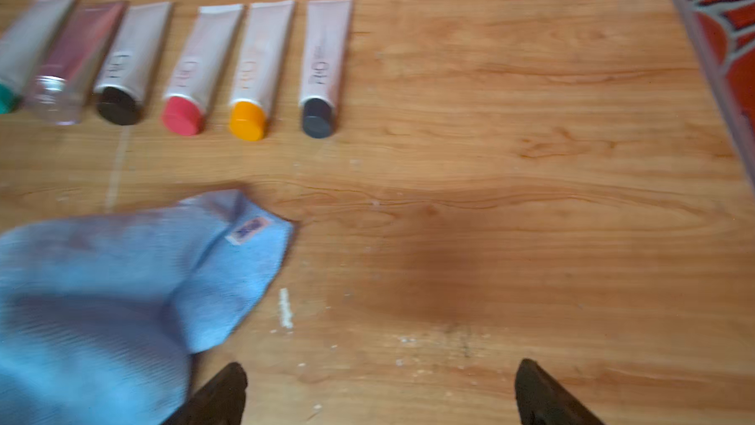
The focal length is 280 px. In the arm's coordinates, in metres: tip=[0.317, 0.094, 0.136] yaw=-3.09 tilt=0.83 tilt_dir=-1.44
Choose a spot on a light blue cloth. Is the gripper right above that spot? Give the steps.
Light blue cloth: pixel (118, 293)
Where the gripper would land: (395, 353)
Gap right in the picture ≈ -0.187 m
Gap up in the picture ≈ 0.034 m
Picture right, in the arm's axes = (cos(yaw), sin(yaw)) = (cos(-3.09), sin(-3.09)) = (-0.999, -0.052)
Picture up, in the arm's axes = (-sin(yaw), cos(yaw)) = (0.052, -0.999)
Move = gap right × picture right + gap up × picture up = -0.187 × (-0.999, -0.052) + 0.034 × (0.052, -0.999) = (0.189, -0.024) m
New position = tip + move = (0.317, 0.094) + (0.189, -0.024) = (0.506, 0.070) m
Length of the move = √(0.189² + (-0.024)²) = 0.191 m
Lined up (within 0.02 m)? 0.191 ≥ 0.02, so no
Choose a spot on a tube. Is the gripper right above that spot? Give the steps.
Tube: pixel (199, 66)
Where the gripper would land: (395, 353)
Gap right in the picture ≈ -0.187 m
Gap up in the picture ≈ 0.234 m
Picture right, in the arm's axes = (cos(yaw), sin(yaw)) = (cos(-3.09), sin(-3.09)) = (-0.999, -0.052)
Picture up, in the arm's axes = (-sin(yaw), cos(yaw)) = (0.052, -0.999)
Move = gap right × picture right + gap up × picture up = -0.187 × (-0.999, -0.052) + 0.234 × (0.052, -0.999) = (0.199, -0.224) m
New position = tip + move = (0.317, 0.094) + (0.199, -0.224) = (0.516, -0.130) m
Length of the move = √(0.199² + (-0.224)²) = 0.300 m
Lined up (within 0.02 m)? 0.300 ≥ 0.02, so no
